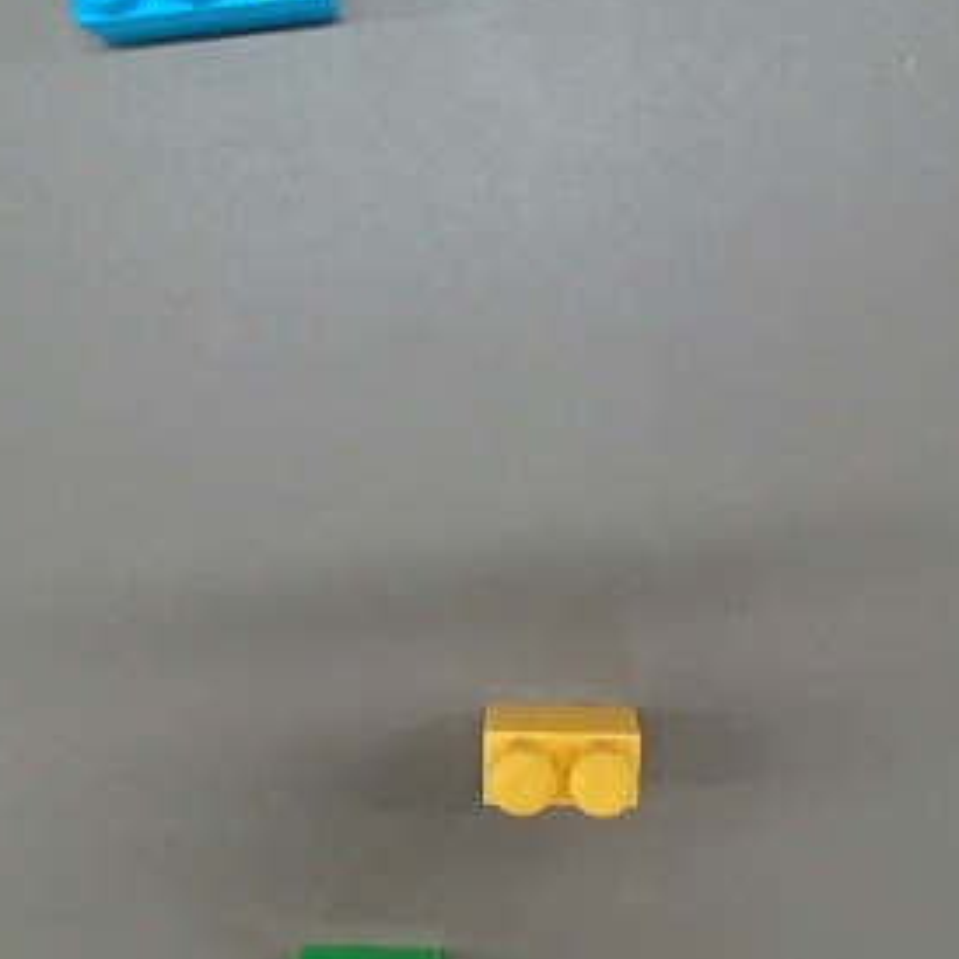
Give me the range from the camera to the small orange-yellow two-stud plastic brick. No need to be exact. Seen from the camera, the small orange-yellow two-stud plastic brick lies at a depth of 0.54 m.
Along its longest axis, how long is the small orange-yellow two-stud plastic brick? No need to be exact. The maximum extent of the small orange-yellow two-stud plastic brick is roughly 0.06 m.
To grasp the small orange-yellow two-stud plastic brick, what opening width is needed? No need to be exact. To fit around the small orange-yellow two-stud plastic brick, the fingers should spread 0.04 m.
